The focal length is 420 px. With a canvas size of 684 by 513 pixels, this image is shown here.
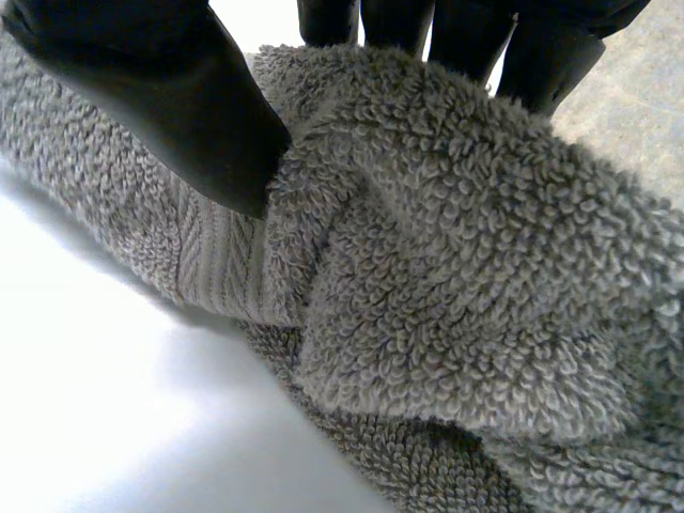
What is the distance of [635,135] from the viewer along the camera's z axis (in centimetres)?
61.8

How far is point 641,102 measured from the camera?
612 mm

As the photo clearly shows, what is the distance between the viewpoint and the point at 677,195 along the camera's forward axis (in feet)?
1.87

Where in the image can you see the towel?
(448, 279)

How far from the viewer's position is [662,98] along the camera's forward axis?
0.59 m

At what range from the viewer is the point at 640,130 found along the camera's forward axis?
0.61 m
